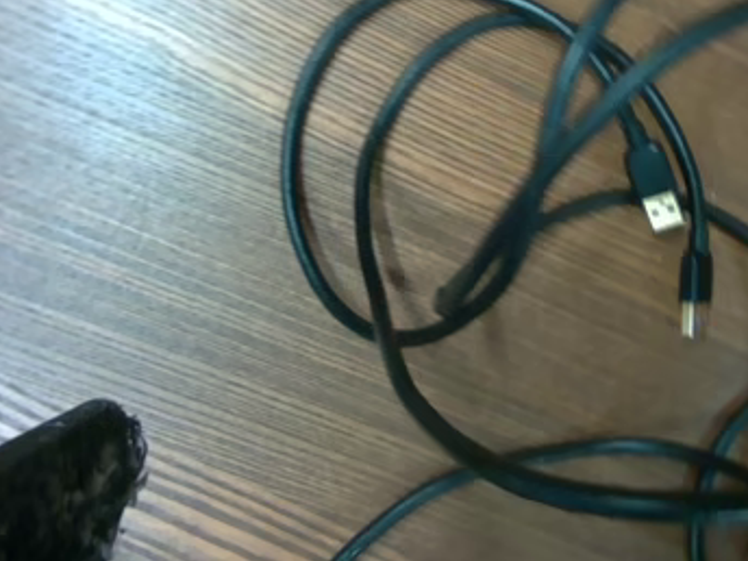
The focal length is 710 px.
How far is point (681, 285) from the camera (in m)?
0.266
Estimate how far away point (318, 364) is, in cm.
25.1
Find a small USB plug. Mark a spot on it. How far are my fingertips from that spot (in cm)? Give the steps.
Where the fingertips would meet: pixel (468, 446), depth ≈ 9.5 cm
Small USB plug: pixel (644, 161), depth ≈ 25.9 cm
Forward = object depth - fingertip depth = 25.9 - 9.5 = 16.4 cm
Right of the fingertips ≈ 6.3 cm
Down from the fingertips ≈ -4.7 cm
Total distance = sqrt(forward^2 + right^2 + down^2) = sqrt(16.4^2 + 6.3^2 + (-4.7)^2) = 18.2 cm
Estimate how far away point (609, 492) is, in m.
0.260
